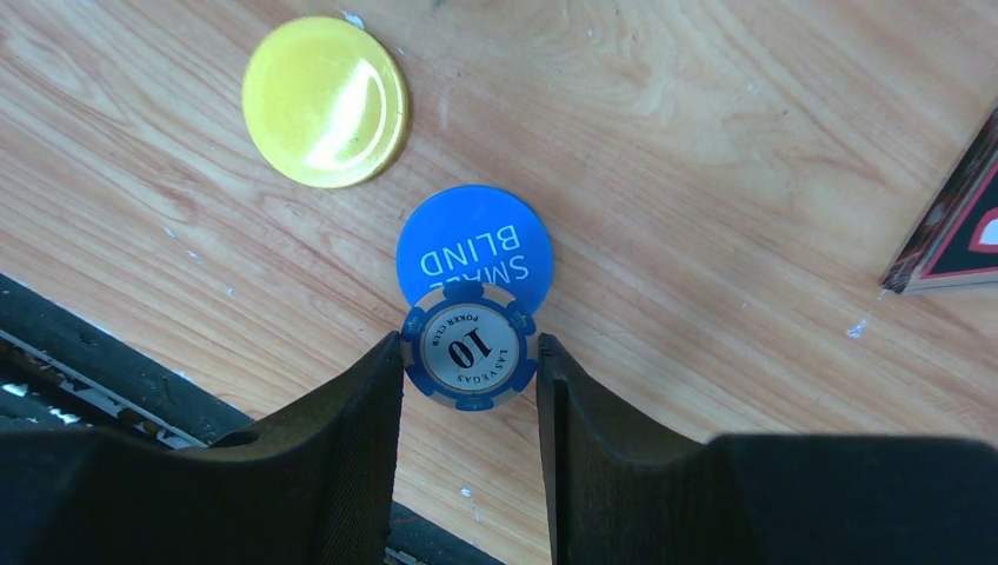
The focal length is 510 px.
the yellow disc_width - 5.0 centimeters
